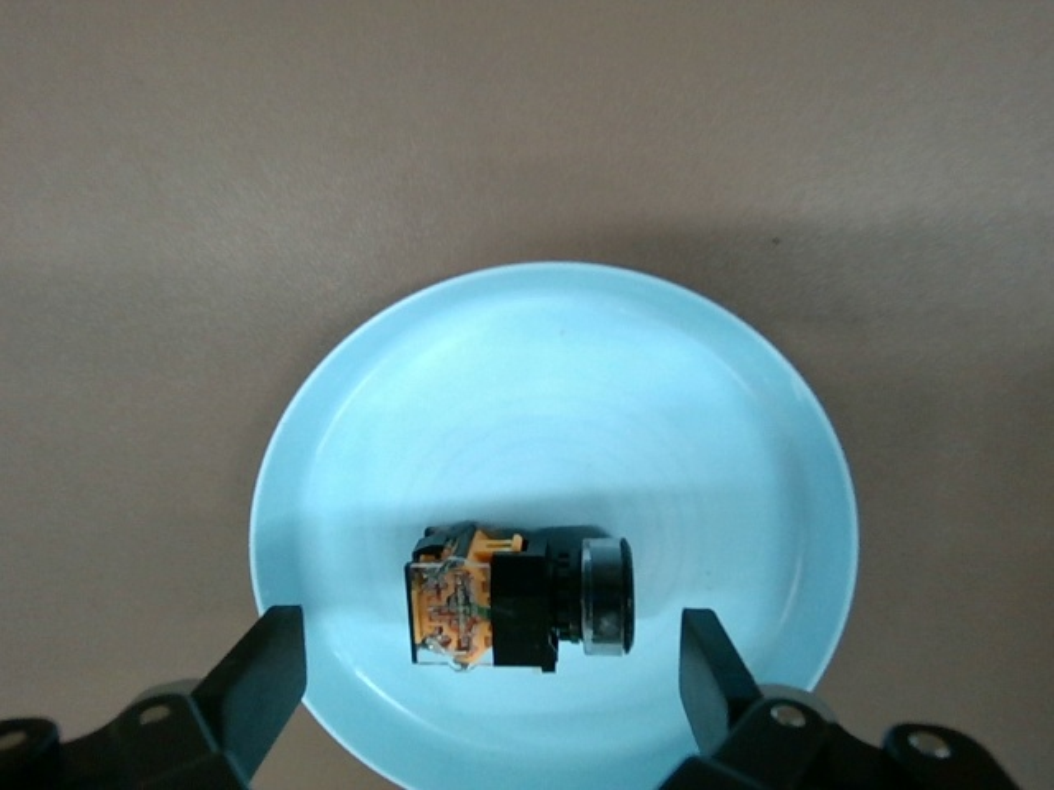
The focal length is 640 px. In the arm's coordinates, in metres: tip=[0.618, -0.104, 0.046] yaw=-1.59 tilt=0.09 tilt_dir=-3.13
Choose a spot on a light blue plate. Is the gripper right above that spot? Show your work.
Light blue plate: pixel (532, 394)
Where the gripper would land: (496, 604)
Gap right in the picture ≈ 0.012 m
Gap up in the picture ≈ 0.057 m
Picture right, in the arm's axes = (cos(yaw), sin(yaw)) = (cos(-1.59), sin(-1.59)) = (-0.019, -1.000)
Picture up, in the arm's axes = (-sin(yaw), cos(yaw)) = (1.000, -0.019)
Move = gap right × picture right + gap up × picture up = 0.012 × (-0.019, -1.000) + 0.057 × (1.000, -0.019) = (0.057, -0.013) m
Target = tip + move = (0.618, -0.104) + (0.057, -0.013) = (0.675, -0.117) m
Distance to move = √(0.057² + (-0.013)²) = 0.058 m
Lined up (within 0.02 m)? 0.058 ≥ 0.02, so no
